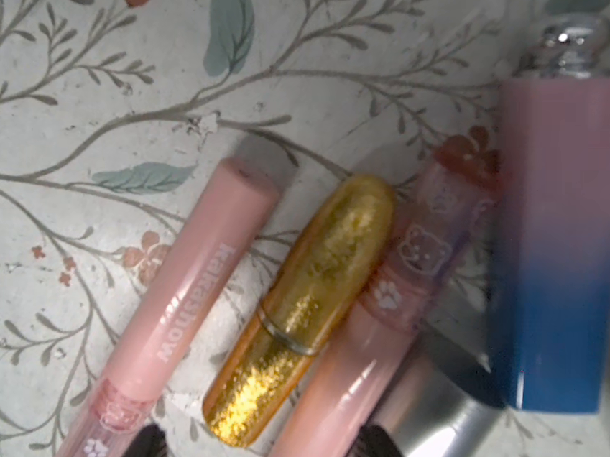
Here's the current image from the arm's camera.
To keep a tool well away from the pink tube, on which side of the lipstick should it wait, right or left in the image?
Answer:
right
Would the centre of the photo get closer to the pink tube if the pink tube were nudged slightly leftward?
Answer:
no
